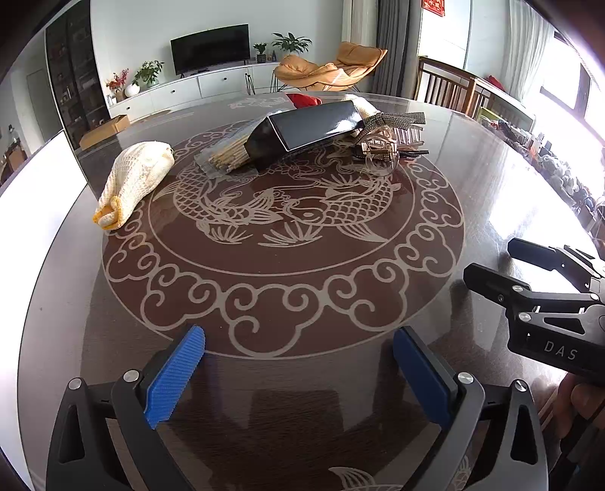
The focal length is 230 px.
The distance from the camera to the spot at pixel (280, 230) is 6 inches.
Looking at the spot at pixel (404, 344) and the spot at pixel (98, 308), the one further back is the spot at pixel (98, 308).
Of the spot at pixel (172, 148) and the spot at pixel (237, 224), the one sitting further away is the spot at pixel (172, 148).
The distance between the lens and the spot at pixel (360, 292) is 5 inches.
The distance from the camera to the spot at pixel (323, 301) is 5 inches.
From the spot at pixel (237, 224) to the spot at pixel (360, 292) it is 4 inches.
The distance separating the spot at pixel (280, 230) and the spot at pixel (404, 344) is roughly 4 inches.
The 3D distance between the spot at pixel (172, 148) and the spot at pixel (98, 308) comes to 9 inches.
